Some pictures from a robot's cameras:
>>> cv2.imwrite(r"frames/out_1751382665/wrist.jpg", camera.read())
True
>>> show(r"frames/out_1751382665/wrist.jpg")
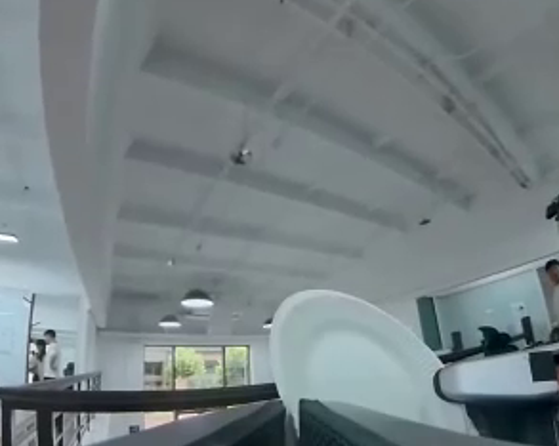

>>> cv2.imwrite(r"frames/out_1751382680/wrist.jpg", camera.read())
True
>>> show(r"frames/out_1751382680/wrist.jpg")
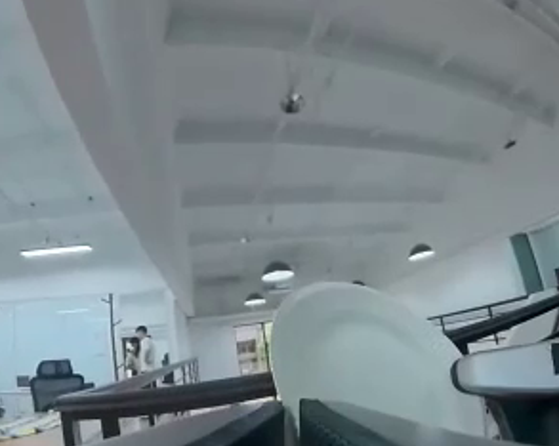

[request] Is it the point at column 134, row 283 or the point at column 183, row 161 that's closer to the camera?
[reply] point at column 183, row 161
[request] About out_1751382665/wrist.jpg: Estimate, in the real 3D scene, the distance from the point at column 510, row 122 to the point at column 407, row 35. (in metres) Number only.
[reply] 2.36
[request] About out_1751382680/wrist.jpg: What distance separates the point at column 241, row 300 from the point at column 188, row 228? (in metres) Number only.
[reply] 3.02
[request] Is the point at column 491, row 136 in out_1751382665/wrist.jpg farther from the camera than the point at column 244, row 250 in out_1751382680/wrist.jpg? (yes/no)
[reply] no
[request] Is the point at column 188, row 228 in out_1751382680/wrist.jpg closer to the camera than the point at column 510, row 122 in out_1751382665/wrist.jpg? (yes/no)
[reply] no
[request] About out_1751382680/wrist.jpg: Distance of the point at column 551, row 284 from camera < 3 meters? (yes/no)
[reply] no
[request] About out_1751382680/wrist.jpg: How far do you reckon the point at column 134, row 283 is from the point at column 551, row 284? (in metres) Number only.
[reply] 9.36
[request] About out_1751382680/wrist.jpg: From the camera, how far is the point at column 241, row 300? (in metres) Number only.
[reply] 8.11
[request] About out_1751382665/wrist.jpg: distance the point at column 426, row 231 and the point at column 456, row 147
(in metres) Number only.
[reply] 2.75
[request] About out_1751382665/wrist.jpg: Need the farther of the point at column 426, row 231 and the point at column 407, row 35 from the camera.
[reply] point at column 426, row 231
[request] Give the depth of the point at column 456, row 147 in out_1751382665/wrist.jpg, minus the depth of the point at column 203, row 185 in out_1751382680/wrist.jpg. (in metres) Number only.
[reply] -1.00
